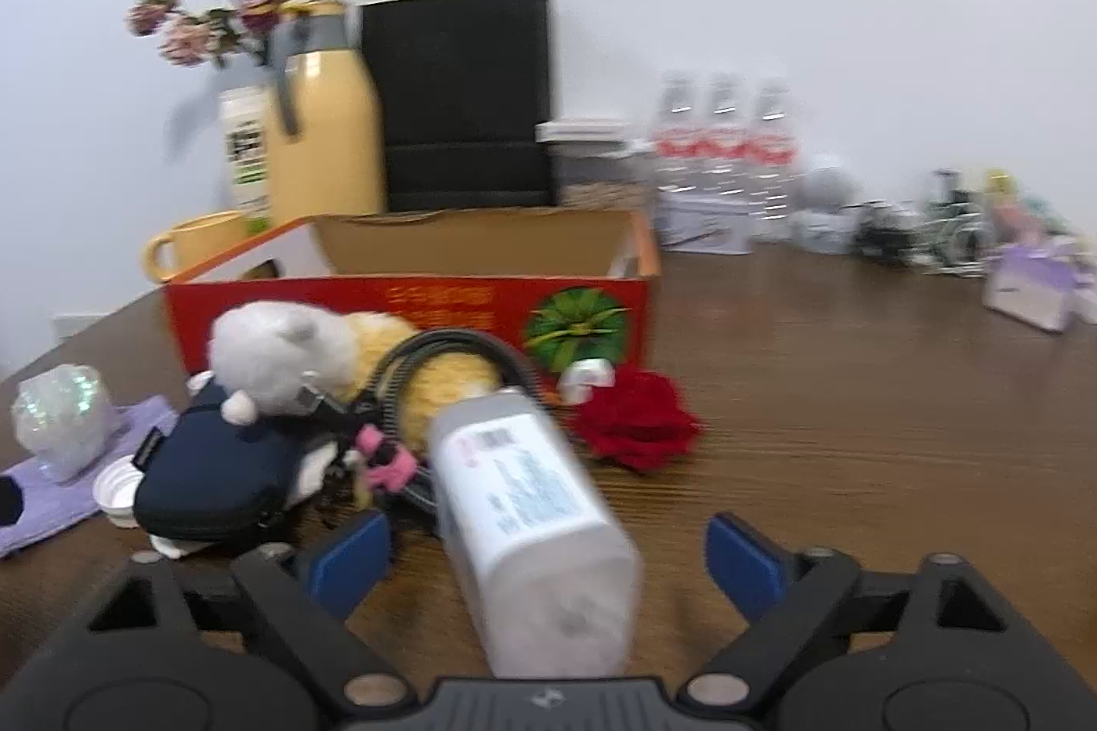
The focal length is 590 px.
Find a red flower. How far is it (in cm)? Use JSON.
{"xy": [637, 425], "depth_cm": 26.3}
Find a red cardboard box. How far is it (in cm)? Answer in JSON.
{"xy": [559, 284], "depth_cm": 31.1}
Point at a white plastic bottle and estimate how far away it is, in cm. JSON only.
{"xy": [772, 139], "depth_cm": 66.5}
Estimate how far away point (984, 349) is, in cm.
40.6
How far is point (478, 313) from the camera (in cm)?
32.4
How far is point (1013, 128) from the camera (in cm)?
61.4
